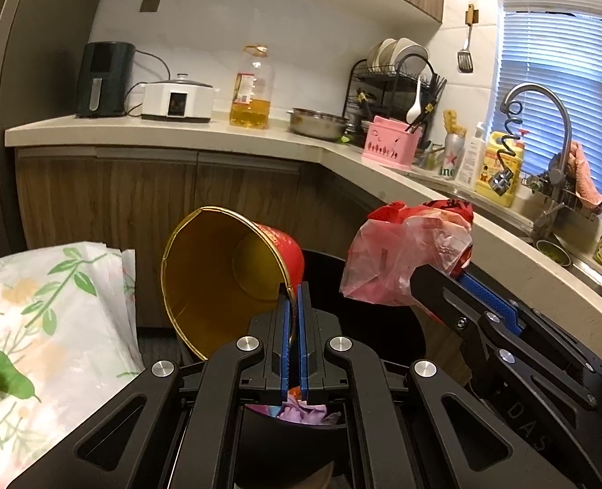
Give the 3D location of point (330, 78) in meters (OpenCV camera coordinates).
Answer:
(0.152, -0.810, 1.149)

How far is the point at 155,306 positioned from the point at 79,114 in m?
0.758

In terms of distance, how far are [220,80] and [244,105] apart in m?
0.254

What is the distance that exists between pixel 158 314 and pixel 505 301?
0.970m

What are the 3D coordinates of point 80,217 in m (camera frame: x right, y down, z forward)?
(-0.629, -0.064, 0.586)

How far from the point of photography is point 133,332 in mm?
291

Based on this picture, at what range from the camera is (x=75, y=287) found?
0.258 meters

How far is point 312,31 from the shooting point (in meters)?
0.998

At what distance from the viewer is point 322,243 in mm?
757

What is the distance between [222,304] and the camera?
0.497 ft

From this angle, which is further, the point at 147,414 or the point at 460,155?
the point at 460,155

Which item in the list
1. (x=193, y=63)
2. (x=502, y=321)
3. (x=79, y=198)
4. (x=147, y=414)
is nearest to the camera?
(x=147, y=414)

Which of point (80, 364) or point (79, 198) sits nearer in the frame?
point (80, 364)

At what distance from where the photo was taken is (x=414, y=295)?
123 mm

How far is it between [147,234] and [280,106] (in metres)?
0.835

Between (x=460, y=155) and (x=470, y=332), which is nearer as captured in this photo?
(x=470, y=332)

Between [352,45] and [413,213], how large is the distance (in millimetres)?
1383

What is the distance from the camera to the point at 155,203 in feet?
2.152

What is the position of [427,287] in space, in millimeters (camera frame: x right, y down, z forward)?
(59, 21, 117)

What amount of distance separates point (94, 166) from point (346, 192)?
66.8cm

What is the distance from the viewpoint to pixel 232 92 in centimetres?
103.1

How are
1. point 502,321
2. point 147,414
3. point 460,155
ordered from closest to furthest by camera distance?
point 147,414 < point 502,321 < point 460,155

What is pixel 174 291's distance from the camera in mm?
128
